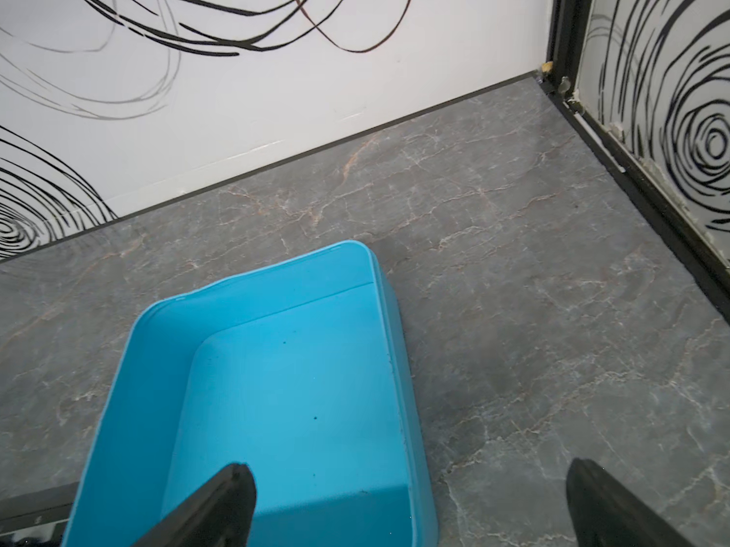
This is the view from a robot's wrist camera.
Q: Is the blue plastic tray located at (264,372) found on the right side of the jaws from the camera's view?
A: no
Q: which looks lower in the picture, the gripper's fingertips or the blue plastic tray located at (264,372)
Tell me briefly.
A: The gripper's fingertips are lower in the picture.
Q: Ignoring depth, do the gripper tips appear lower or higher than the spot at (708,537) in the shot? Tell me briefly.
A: The gripper tips are higher in the shot.
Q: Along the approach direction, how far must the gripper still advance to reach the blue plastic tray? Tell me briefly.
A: About 5.6 inches.
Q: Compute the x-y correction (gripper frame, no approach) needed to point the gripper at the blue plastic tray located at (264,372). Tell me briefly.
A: Go 4.4 inches to the left and 3.2 inches down.
